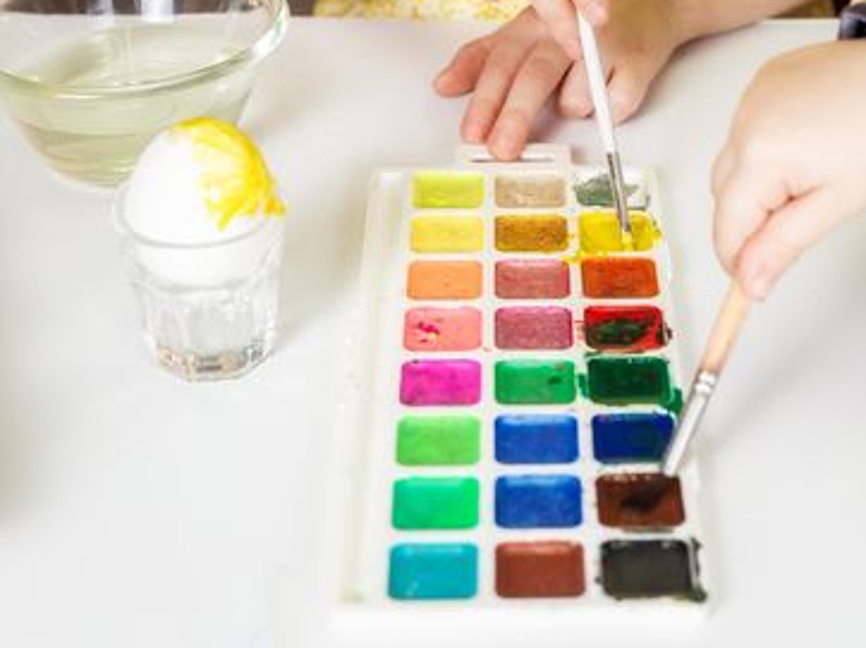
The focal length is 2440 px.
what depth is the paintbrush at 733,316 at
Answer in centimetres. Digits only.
73.7
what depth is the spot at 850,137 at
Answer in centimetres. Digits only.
73.9
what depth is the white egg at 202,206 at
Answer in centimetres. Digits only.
74.8
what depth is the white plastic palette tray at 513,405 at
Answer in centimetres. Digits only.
75.4
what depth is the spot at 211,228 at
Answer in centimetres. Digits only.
74.9
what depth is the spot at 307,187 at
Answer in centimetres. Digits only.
86.3
